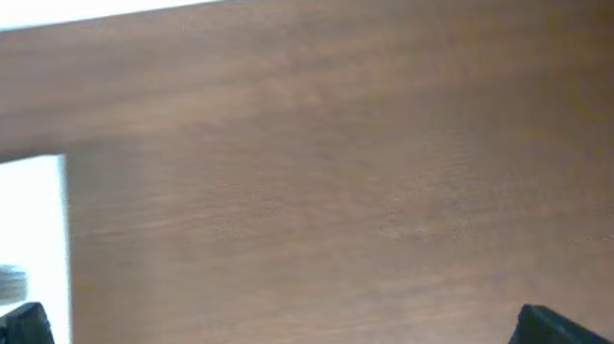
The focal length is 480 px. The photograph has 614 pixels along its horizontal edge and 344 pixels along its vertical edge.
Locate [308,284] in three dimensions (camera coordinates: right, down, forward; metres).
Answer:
(0.001, 0.093, 0.400)

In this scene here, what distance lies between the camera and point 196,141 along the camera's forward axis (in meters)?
0.440

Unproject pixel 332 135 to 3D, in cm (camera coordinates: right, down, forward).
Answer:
(2.3, -3.4, 44.7)

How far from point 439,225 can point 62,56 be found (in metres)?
0.401

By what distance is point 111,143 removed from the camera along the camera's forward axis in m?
0.437

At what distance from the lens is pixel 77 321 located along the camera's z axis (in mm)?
382

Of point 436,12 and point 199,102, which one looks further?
point 436,12

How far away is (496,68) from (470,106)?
0.178 feet

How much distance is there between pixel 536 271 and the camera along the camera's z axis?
16.17 inches

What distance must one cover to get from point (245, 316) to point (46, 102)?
0.282 metres

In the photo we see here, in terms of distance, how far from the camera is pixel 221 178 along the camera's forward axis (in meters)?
0.428

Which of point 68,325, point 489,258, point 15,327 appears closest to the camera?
point 15,327

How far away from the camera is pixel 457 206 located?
0.428m

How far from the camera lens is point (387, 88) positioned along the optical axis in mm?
467

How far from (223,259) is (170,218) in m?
0.060

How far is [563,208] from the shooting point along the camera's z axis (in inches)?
16.98

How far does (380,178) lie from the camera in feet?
1.424

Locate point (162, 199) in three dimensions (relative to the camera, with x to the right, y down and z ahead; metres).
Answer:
(-0.128, 0.024, 0.420)

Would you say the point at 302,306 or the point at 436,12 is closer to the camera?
the point at 302,306

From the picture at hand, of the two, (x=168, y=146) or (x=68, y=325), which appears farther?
(x=168, y=146)

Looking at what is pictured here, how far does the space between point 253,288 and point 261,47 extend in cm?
23.7

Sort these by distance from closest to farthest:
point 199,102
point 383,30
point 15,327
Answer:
1. point 15,327
2. point 199,102
3. point 383,30

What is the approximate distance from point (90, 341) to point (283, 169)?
21.3cm
